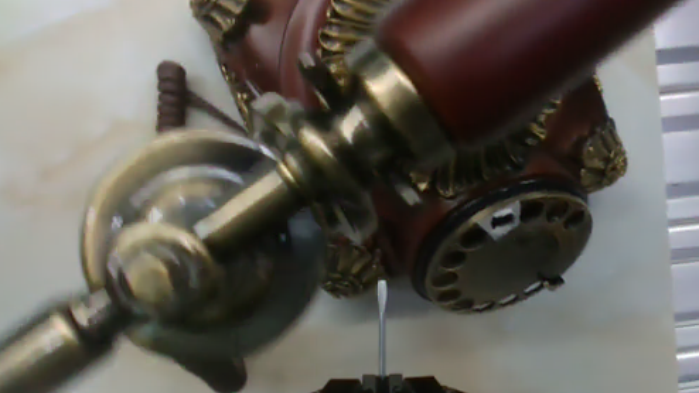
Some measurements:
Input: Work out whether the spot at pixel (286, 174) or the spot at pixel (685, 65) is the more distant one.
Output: the spot at pixel (685, 65)
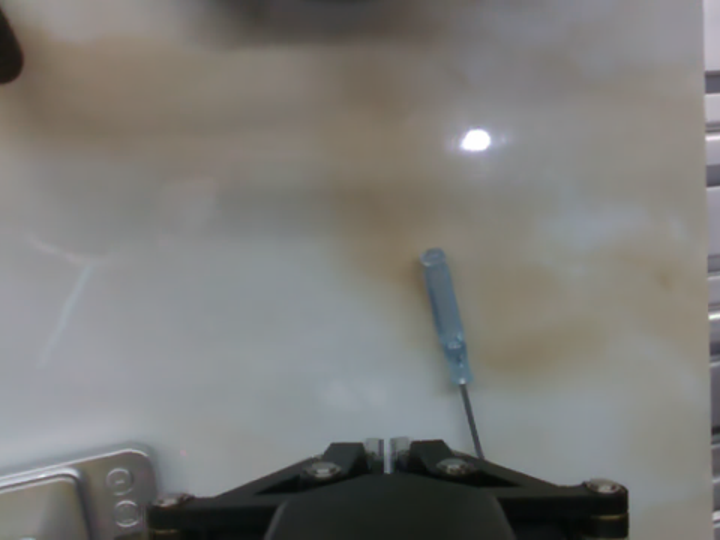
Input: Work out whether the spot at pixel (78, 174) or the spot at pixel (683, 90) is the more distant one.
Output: the spot at pixel (683, 90)
